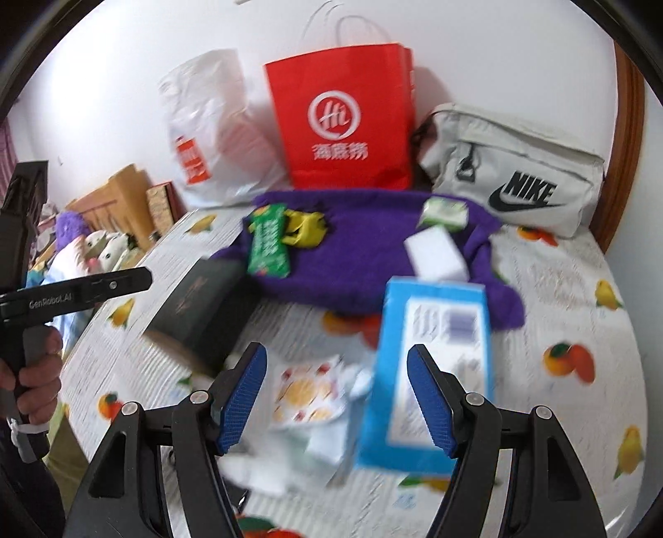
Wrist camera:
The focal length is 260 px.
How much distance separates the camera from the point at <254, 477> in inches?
About 5.6 inches

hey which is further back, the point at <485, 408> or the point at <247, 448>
The point at <247, 448>

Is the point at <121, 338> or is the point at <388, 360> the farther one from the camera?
The point at <121, 338>

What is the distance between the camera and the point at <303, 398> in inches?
About 7.4 inches

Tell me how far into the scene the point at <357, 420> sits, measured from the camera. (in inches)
About 7.6 inches

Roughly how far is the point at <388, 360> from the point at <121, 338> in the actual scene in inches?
About 15.1 inches

